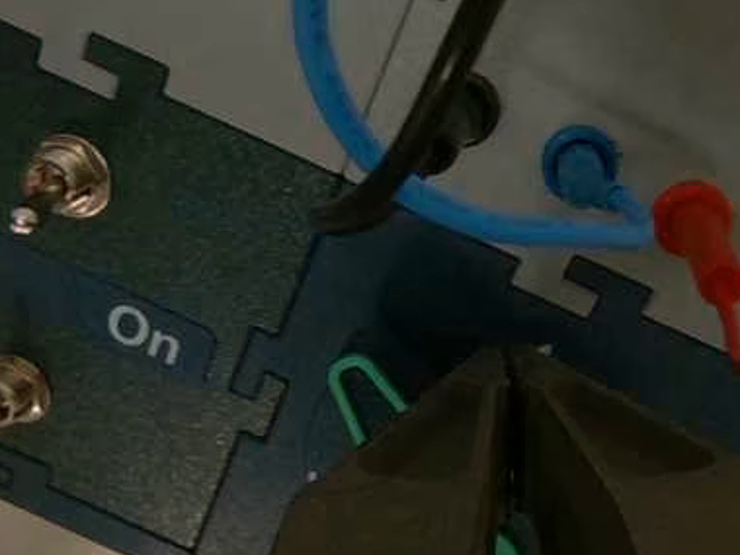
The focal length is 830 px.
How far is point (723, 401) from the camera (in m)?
0.161
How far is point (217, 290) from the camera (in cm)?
16.8
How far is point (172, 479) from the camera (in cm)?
18.5
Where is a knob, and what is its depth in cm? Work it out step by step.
Location: (67, 174)
Edges: (22, 189), (109, 166)
Size in pixels = √((109 - 22)² + (189 - 166)²) = 90 px
Actual size ≈ 1.6 cm
Depth = focal length × actual size / size in pixels = 830 × 1.6 / 90 = 14.8 cm
